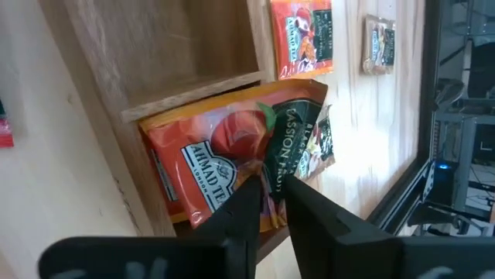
- Which way and how far, horizontally and vertically, to line the fingers up with the red tea sachet located at (209, 162)?
- 26 mm left, 13 mm up
